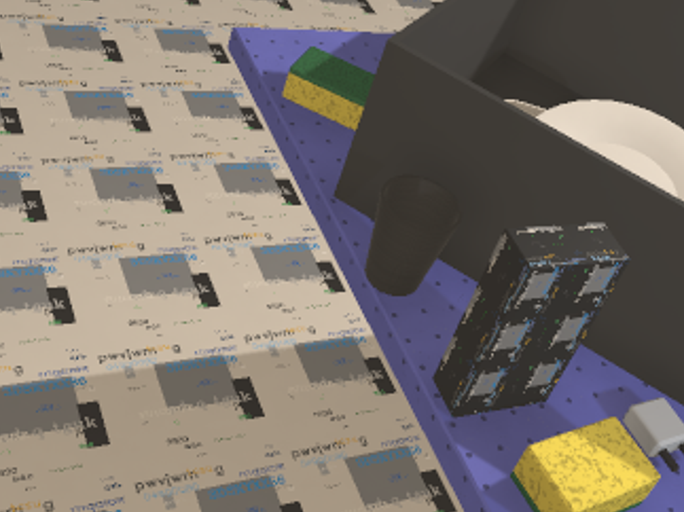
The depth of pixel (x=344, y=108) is one hundred one centimetres.
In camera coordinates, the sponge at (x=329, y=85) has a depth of one hundred centimetres.
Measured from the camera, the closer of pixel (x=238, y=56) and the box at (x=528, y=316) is the box at (x=528, y=316).
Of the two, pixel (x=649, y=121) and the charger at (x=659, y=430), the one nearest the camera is the charger at (x=659, y=430).
